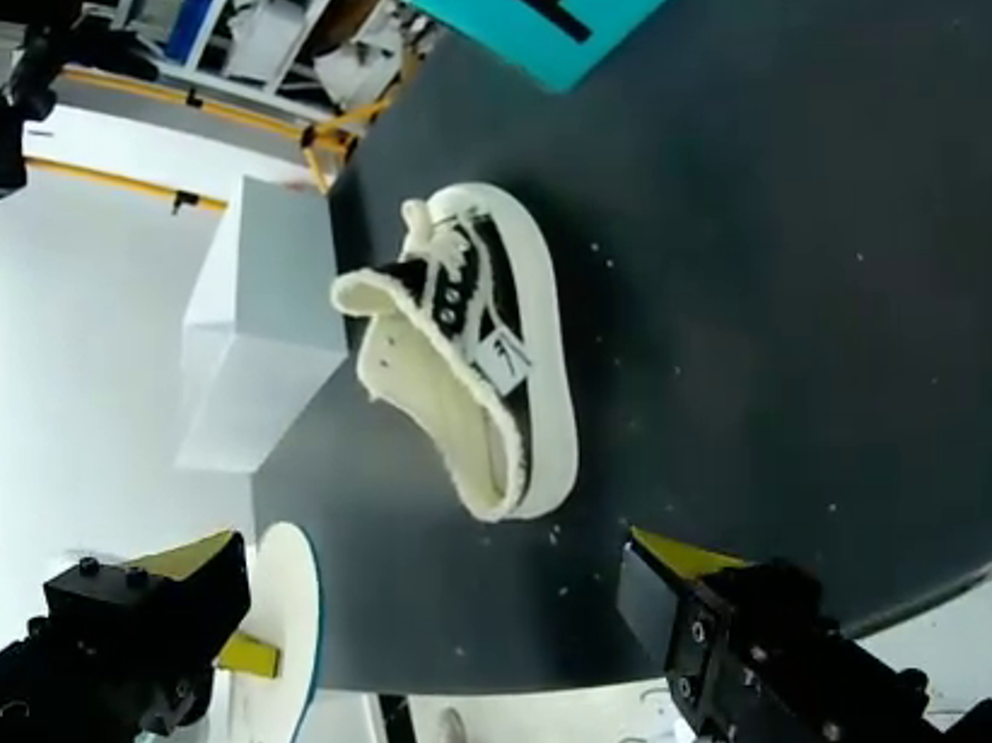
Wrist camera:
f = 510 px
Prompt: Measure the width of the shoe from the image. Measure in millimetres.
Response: 139

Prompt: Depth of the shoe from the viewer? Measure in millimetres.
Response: 307

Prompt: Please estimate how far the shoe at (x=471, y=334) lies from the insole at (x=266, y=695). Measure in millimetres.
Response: 265

